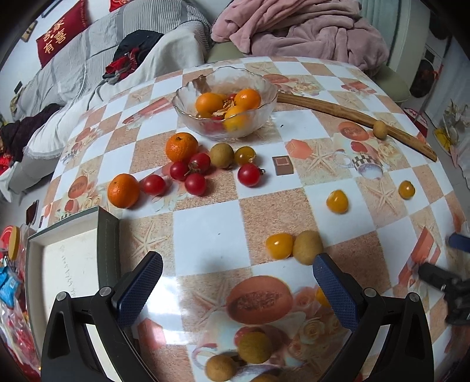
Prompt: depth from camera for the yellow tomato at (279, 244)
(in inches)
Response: 5.2 in

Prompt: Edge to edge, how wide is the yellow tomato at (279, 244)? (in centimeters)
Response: 2.2 cm

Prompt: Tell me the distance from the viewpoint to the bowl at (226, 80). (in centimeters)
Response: 22.7 cm

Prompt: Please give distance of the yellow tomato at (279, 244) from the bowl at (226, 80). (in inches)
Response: 9.3 in

